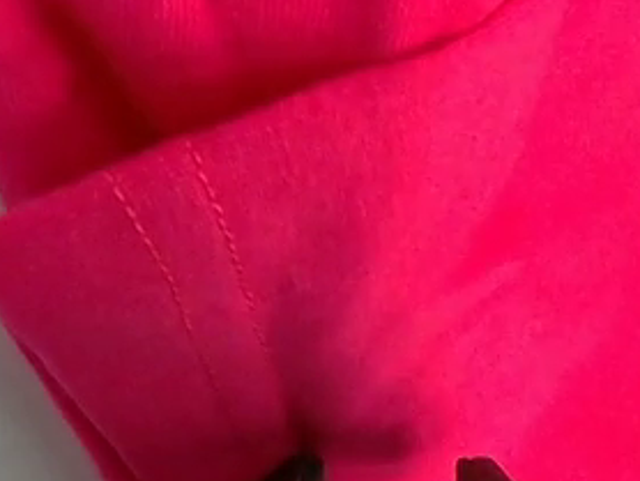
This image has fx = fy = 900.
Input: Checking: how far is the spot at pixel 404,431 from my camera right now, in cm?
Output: approximately 14.6 cm
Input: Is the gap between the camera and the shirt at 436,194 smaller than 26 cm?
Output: yes
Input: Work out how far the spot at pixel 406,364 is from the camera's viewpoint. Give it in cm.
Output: approximately 14.0 cm
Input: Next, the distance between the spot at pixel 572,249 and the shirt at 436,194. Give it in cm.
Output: approximately 4.3 cm
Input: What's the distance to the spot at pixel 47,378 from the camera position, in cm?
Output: approximately 10.9 cm
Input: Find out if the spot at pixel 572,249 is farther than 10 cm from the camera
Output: yes
